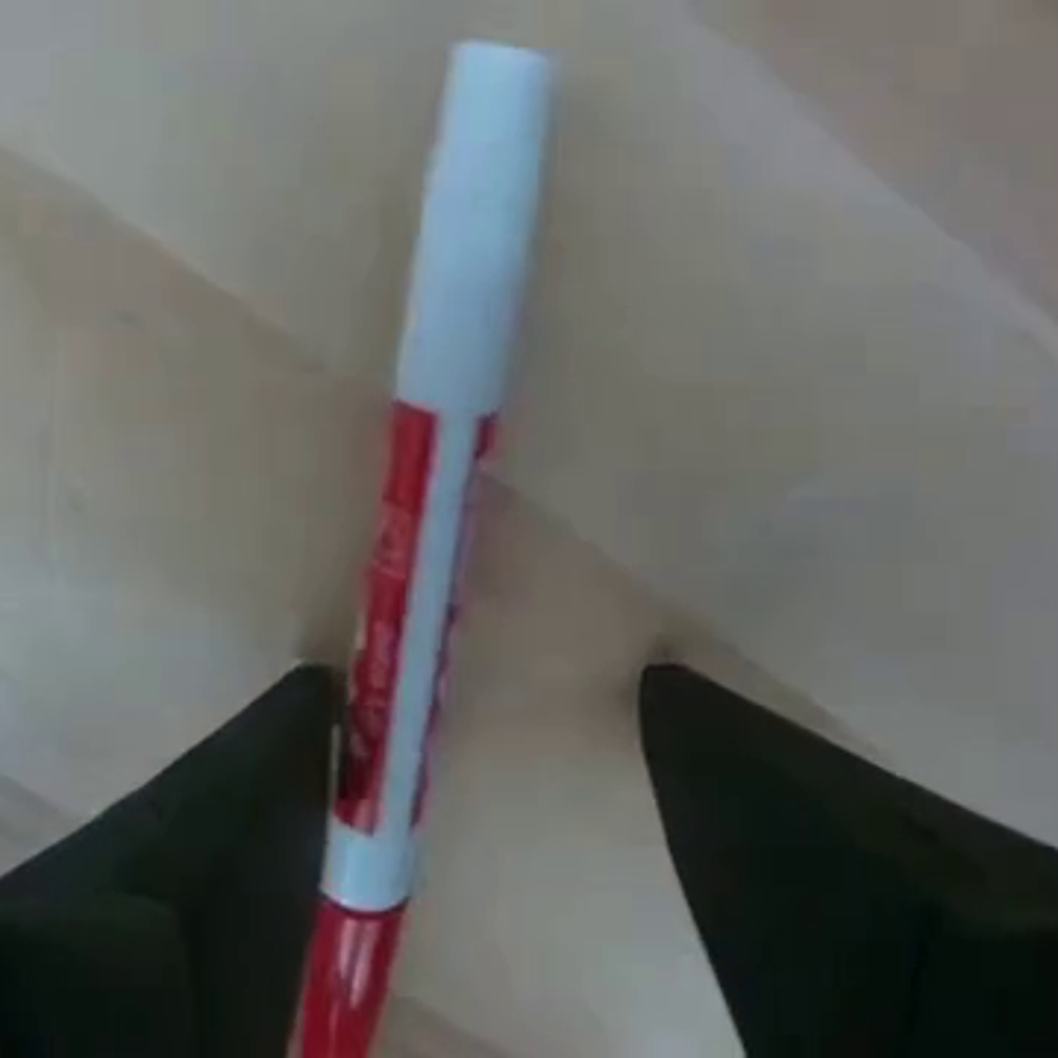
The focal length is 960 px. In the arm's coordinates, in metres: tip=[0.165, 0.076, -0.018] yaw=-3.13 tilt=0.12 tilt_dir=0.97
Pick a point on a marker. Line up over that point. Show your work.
Marker: at (412, 559)
Spot straight below the gripper: (491, 693)
Gap right in the picture: about -0.009 m
Gap up in the picture: about 0.023 m
Picture right, in the arm's axes = (cos(yaw), sin(yaw)) = (cos(-3.13), sin(-3.13)) = (-1.000, -0.012)
Picture up, in the arm's axes = (-sin(yaw), cos(yaw)) = (0.012, -1.000)
Move = gap right * picture right + gap up * picture up = -0.009 * (-1.000, -0.012) + 0.023 * (0.012, -1.000) = (0.009, -0.023) m
Goal = tip + move = (0.165, 0.076) + (0.009, -0.023) = (0.174, 0.053) m
Distance to move = sqrt(0.009^2 + (-0.023)^2) = 0.025 m
Lined up before the move (within 0.02 m)? 0.025 >= 0.02, so no
